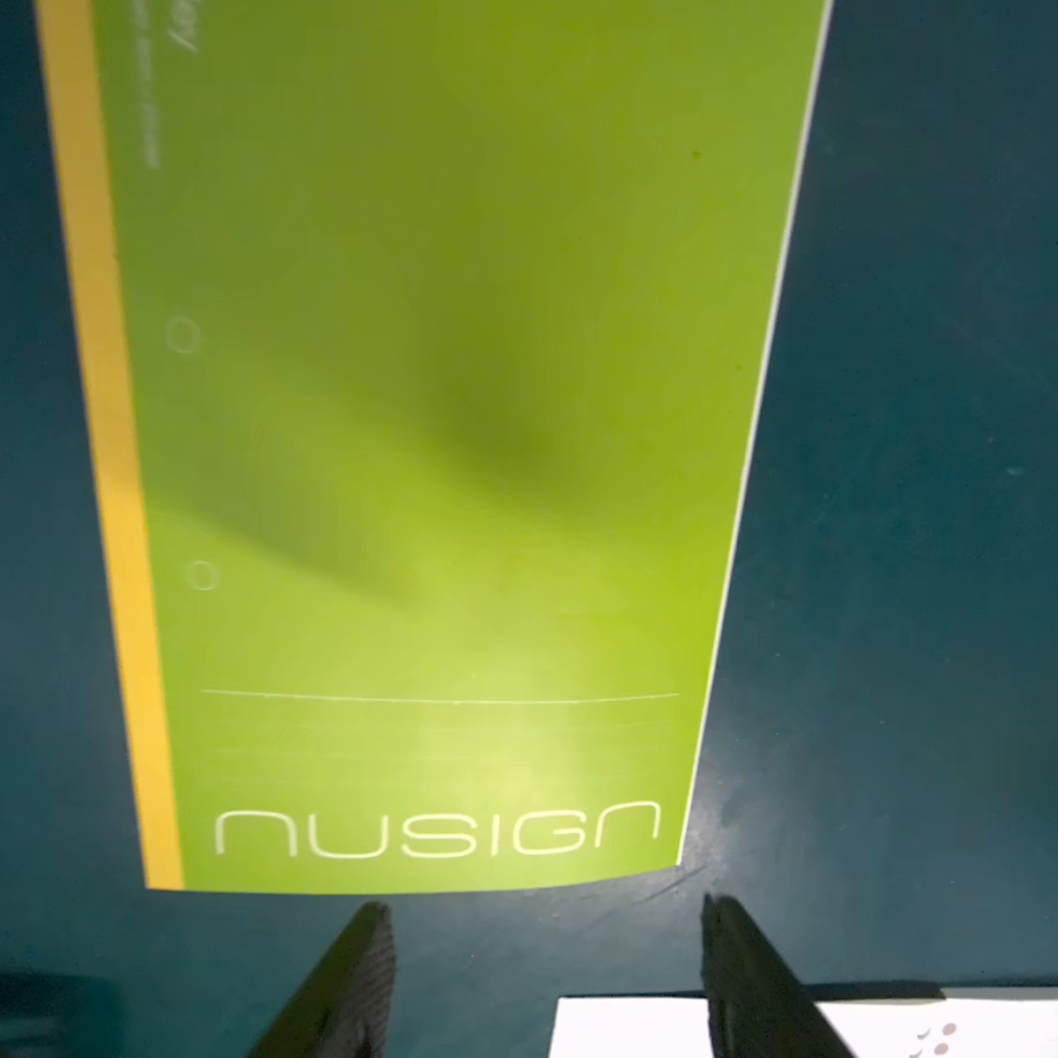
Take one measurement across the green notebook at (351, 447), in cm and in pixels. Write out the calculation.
True span ≈ 15.8 cm
Edges: (93, 447), (751, 447)
Span in the image = 751 − 93 = 658 px
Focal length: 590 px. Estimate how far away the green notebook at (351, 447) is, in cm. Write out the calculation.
Distance from the camera = focal length × true span / span in the image = 590 × 15.8 / 658 = 14.2 cm
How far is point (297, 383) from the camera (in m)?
0.135
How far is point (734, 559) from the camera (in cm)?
16.5
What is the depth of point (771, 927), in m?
0.207
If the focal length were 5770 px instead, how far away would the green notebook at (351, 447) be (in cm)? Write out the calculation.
Distance from the camera = focal length × true span / span in the image = 5770 × 15.8 / 658 = 138.6 cm
